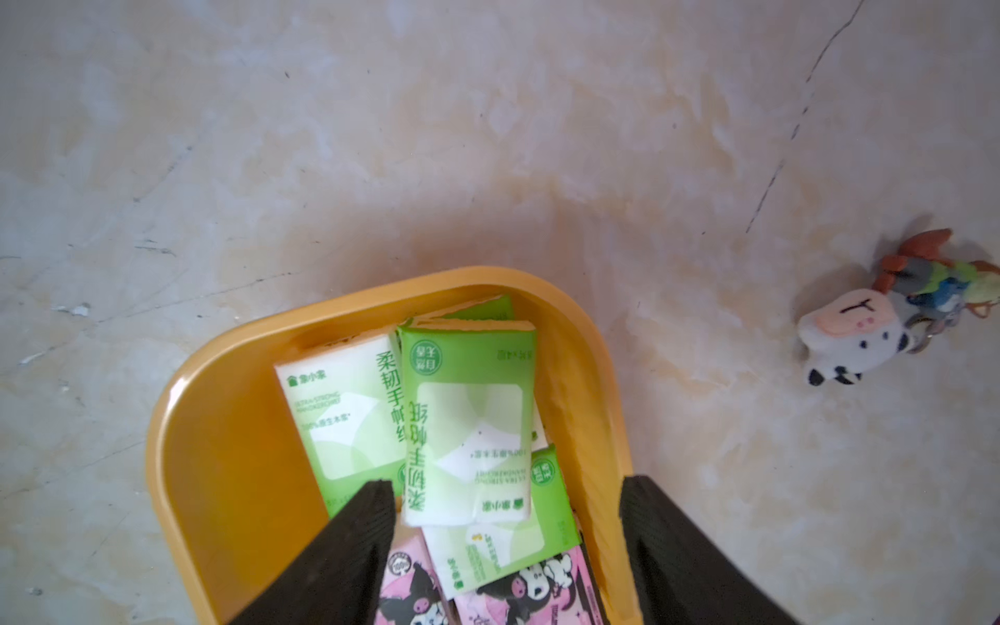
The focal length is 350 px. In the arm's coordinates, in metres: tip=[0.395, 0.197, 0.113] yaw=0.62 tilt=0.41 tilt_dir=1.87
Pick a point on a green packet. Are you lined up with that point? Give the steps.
Green packet: at (468, 421)
Going straight down, the gripper lands at: (489, 443)
Error right in the picture ≈ -0.008 m
Error up in the picture ≈ 0.008 m
Picture right, in the arm's axes = (cos(yaw), sin(yaw)) = (cos(0.62), sin(0.62)) = (0.814, 0.581)
Picture up, in the arm's axes = (-sin(yaw), cos(yaw)) = (-0.581, 0.814)
Move = error right × picture right + error up × picture up = -0.008 × (0.814, 0.581) + 0.008 × (-0.581, 0.814) = (-0.011, 0.002) m
Goal = tip + move = (0.395, 0.197) + (-0.011, 0.002) = (0.384, 0.199) m
Length of the move = √((-0.011)² + 0.002²) = 0.011 m
Lined up (within 0.02 m)? 0.011 < 0.02, so yes
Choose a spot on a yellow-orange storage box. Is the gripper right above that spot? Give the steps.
Yellow-orange storage box: at (215, 379)
Going straight down, the gripper lands at: (489, 443)
Error right in the picture ≈ -0.096 m
Error up in the picture ≈ 0.024 m
Picture right, in the arm's axes = (cos(yaw), sin(yaw)) = (cos(0.62), sin(0.62)) = (0.814, 0.581)
Picture up, in the arm's axes = (-sin(yaw), cos(yaw)) = (-0.581, 0.814)
Move = error right × picture right + error up × picture up = -0.096 × (0.814, 0.581) + 0.024 × (-0.581, 0.814) = (-0.092, -0.036) m
Goal = tip + move = (0.395, 0.197) + (-0.092, -0.036) = (0.303, 0.161) m
Length of the move = √((-0.092)² + (-0.036)²) = 0.099 m
Lined up (within 0.02 m)? 0.099 ≥ 0.02, so no
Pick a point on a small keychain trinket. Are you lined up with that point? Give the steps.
Small keychain trinket: at (876, 319)
Going straight down, the gripper lands at: (489, 443)
Error right in the picture ≈ 0.211 m
Error up in the picture ≈ 0.040 m
Picture right, in the arm's axes = (cos(yaw), sin(yaw)) = (cos(0.62), sin(0.62)) = (0.814, 0.581)
Picture up, in the arm's axes = (-sin(yaw), cos(yaw)) = (-0.581, 0.814)
Move = error right × picture right + error up × picture up = 0.211 × (0.814, 0.581) + 0.040 × (-0.581, 0.814) = (0.149, 0.155) m
Goal = tip + move = (0.395, 0.197) + (0.149, 0.155) = (0.544, 0.352) m
Length of the move = √(0.149² + 0.155²) = 0.215 m
Lined up (within 0.02 m)? 0.215 ≥ 0.02, so no
